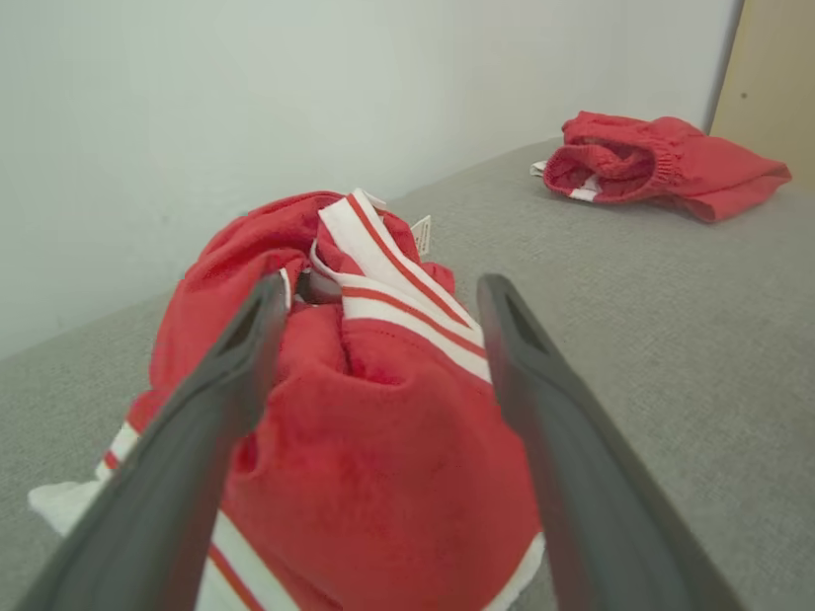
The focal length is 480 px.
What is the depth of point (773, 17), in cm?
85.5
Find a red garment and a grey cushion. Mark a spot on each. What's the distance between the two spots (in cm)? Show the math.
Red garment: pixel (626, 160), depth ≈ 38.4 cm
Grey cushion: pixel (780, 336), depth ≈ 26.4 cm
Gap across the image ≈ 13.1 cm
Depth gap = 38.4 - 26.4 = 12.0 cm
Distance = sqrt(gap across the image^2 + depth gap^2) = sqrt(13.1^2 + 12.0^2) = 17.8 cm
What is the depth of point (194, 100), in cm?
45.6
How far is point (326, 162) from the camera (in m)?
0.569
